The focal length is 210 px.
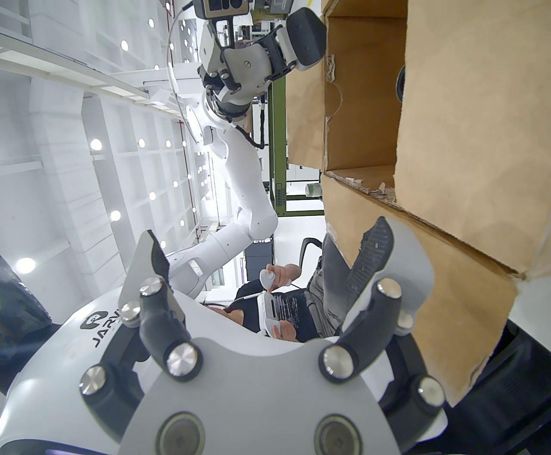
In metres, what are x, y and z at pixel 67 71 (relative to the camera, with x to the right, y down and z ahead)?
(-3.745, -2.782, 3.493)

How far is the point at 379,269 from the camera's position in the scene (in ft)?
0.26

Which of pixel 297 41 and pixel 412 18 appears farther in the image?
pixel 297 41

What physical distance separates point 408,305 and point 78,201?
5724mm

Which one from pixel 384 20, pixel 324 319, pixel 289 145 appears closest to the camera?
pixel 384 20

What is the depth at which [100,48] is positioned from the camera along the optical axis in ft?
13.44

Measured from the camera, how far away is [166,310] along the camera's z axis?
7.0 centimetres

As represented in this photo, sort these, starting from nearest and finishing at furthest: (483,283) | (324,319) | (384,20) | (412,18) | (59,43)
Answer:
(483,283) → (412,18) → (384,20) → (324,319) → (59,43)

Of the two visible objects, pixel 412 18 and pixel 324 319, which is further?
pixel 324 319

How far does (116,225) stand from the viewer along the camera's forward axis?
16.965 feet

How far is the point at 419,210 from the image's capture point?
0.15 metres

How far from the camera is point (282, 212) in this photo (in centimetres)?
99.1

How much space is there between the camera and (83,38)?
12.091 feet

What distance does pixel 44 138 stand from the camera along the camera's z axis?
3.42 m

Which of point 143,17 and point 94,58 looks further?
point 143,17

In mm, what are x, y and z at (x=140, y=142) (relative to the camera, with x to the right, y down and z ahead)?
(-3518, -2114, 5581)

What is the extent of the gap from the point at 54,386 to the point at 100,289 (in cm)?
575.6

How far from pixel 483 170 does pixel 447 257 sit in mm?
57

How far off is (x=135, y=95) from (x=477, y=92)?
259.82 inches

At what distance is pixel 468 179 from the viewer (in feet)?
0.35

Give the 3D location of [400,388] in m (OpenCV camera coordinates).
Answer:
(0.044, 0.056, 0.062)

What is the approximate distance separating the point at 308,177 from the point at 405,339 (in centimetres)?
191.9

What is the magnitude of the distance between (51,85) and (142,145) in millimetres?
2329
